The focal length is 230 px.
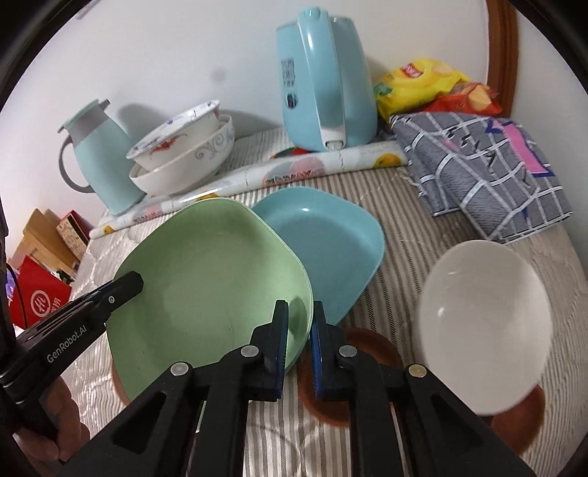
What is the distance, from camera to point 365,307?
0.181 metres

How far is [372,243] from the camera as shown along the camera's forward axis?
189mm

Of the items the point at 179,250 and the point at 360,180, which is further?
the point at 360,180

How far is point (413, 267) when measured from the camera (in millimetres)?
192

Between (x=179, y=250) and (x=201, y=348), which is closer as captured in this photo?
(x=201, y=348)

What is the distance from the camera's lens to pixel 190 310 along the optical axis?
145 millimetres

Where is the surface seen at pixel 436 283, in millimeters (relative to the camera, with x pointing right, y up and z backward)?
(89, -22, -126)

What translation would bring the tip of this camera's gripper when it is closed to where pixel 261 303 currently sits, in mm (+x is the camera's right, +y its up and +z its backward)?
(-24, 3, -8)

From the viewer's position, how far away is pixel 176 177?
0.266m

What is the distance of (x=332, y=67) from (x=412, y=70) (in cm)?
22.3

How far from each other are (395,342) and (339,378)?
0.117m

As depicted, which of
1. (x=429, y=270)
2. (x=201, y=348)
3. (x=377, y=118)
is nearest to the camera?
(x=201, y=348)

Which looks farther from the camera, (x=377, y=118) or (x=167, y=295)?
(x=377, y=118)

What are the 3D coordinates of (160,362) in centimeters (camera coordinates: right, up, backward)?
(-9.9, -8.0, -12.4)

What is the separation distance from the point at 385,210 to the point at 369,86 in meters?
0.186

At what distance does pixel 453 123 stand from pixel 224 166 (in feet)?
1.160

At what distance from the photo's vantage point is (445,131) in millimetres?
203

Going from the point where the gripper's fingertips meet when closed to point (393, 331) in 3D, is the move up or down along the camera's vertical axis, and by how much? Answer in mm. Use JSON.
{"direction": "down", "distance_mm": 30}

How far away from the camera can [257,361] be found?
0.072 meters

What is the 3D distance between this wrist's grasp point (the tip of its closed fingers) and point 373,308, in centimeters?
8.0

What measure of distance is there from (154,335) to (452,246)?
27.8 centimetres

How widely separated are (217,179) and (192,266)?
0.588ft

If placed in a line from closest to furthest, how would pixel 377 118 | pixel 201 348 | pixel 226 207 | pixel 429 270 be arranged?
pixel 201 348 → pixel 226 207 → pixel 429 270 → pixel 377 118

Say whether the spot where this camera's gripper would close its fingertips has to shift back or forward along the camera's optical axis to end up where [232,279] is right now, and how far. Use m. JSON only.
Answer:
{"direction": "forward", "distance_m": 0.019}

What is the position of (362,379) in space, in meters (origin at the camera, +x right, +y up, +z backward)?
(0.020, -0.041, -0.061)

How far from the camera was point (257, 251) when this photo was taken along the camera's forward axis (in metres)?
0.147

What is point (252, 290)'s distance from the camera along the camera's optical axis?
0.465 ft
